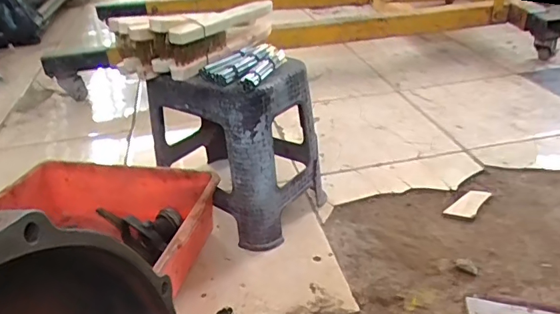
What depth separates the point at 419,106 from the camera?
136.4cm

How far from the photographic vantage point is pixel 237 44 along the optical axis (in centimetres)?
90.4

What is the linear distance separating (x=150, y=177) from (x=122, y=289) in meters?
0.590

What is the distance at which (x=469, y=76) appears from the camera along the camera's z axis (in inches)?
60.01

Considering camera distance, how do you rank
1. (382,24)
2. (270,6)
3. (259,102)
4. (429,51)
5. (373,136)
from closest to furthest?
(259,102) < (270,6) < (373,136) < (382,24) < (429,51)

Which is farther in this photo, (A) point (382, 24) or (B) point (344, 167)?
(A) point (382, 24)

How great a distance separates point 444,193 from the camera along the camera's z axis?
1002 millimetres

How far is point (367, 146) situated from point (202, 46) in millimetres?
531

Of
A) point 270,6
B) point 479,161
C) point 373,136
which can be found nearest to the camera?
point 270,6

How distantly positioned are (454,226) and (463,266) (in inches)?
4.80

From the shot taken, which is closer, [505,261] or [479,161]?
[505,261]

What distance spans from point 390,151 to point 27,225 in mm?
997

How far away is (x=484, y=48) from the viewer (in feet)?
5.809

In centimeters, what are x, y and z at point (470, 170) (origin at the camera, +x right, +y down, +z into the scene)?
(41.4, 3.0, 104.3)

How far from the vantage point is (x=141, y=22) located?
820 mm

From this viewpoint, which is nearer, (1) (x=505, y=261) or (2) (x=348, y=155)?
(1) (x=505, y=261)

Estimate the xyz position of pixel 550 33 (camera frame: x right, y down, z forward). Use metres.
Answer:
(0.918, -0.420, 1.629)

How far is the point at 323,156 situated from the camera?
1.143 m

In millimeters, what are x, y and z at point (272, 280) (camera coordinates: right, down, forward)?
(-13, 211, 818)

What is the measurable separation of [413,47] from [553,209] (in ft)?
3.078

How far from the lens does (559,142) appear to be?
3.940 feet

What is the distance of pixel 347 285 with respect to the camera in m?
0.785

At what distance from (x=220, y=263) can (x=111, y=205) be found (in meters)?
0.282
